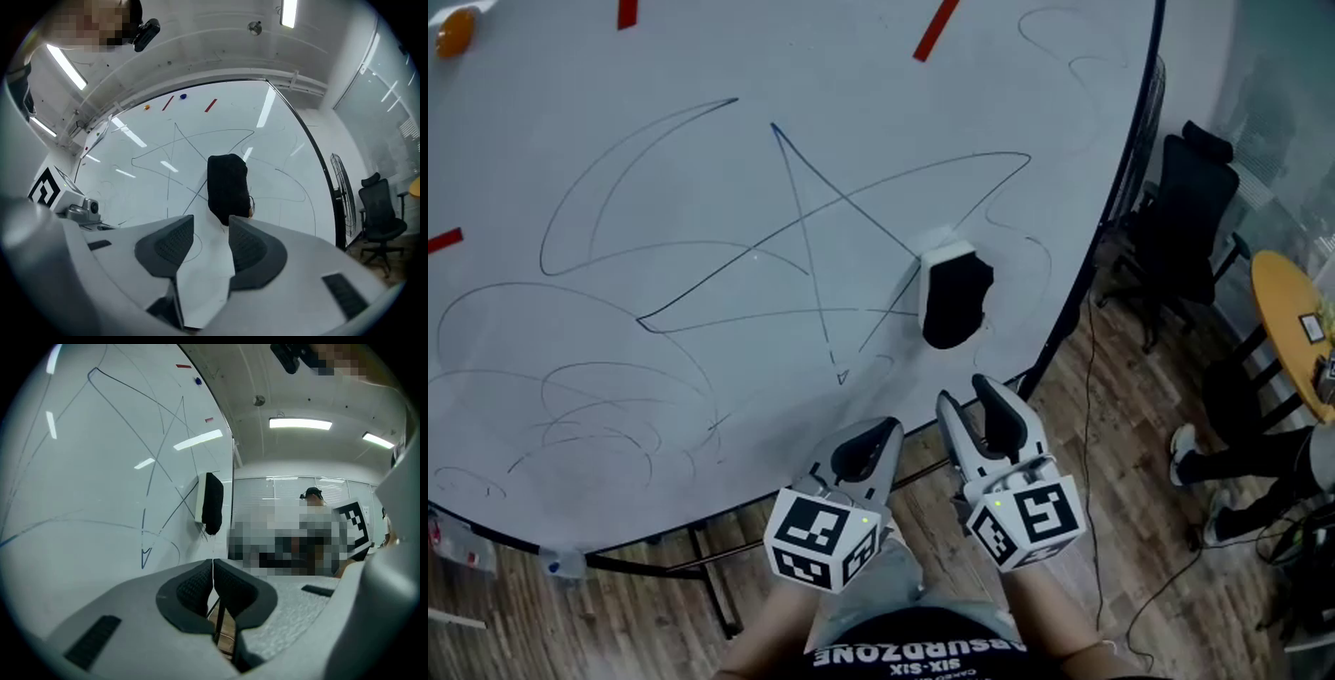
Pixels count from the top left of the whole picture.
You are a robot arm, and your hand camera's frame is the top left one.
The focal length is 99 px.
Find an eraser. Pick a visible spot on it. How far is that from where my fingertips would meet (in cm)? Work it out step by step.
Where the fingertips would meet: at (205, 213), depth ≈ 10.7 cm
Eraser: at (228, 183), depth ≈ 16.3 cm
Ahead = object depth - fingertip depth = 16.3 - 10.7 = 5.6 cm
Right of the fingertips ≈ 3.6 cm
Down from the fingertips ≈ -2.5 cm
Total distance = sqrt(ahead^2 + right^2 + down^2) = sqrt(5.6^2 + 3.6^2 + (-2.5)^2) = 7.1 cm
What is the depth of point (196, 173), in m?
0.225
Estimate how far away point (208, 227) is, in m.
0.179
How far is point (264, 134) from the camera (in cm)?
24.2
